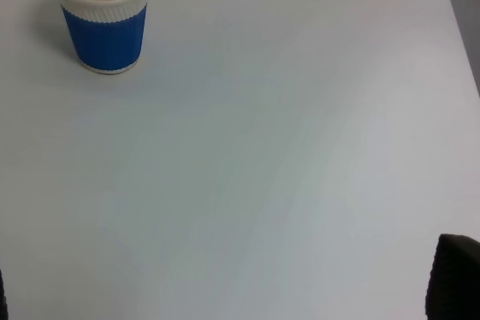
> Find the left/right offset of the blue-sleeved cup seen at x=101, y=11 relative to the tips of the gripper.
Best guess: 6.0 centimeters to the left.
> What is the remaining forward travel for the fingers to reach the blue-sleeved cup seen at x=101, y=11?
23.2 centimeters in the pointing direction.
